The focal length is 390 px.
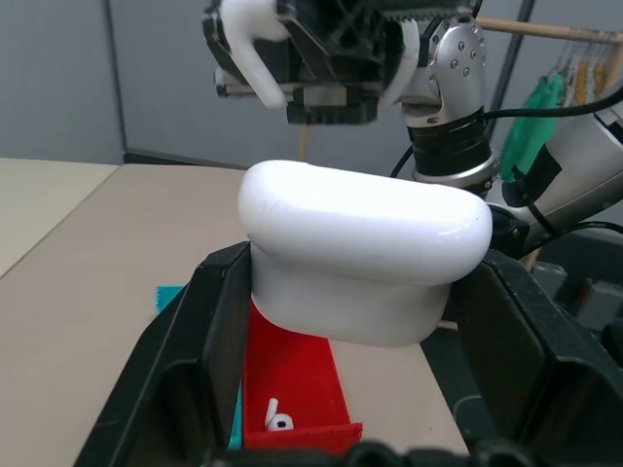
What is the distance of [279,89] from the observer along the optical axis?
150 mm

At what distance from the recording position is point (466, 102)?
0.871 feet

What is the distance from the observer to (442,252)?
0.240 feet

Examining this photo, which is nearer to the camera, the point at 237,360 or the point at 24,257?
the point at 237,360

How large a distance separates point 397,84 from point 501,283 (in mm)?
131

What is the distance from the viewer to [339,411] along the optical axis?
25.5cm

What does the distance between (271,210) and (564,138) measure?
0.992 ft

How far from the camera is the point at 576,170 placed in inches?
10.99

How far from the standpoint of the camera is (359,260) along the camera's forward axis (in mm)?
76

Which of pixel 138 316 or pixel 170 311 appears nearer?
pixel 170 311

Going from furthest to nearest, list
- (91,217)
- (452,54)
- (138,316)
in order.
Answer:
1. (91,217)
2. (138,316)
3. (452,54)

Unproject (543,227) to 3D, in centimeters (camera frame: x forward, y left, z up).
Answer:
(31.0, -19.0, 0.6)

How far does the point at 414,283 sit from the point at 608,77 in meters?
1.152

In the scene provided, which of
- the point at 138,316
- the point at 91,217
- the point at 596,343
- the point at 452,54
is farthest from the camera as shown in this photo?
the point at 91,217

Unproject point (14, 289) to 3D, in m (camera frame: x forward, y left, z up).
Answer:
(0.358, 0.282, -0.052)

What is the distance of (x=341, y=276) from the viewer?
86mm

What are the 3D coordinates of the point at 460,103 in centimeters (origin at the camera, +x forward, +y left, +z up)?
(26.5, -10.5, 9.2)

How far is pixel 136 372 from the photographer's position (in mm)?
61

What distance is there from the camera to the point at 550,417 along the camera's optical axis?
6.3 centimetres

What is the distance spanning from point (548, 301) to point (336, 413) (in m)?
0.219

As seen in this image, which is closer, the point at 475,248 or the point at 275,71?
the point at 475,248

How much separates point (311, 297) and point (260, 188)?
3.0cm

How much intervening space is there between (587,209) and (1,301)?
0.503 meters
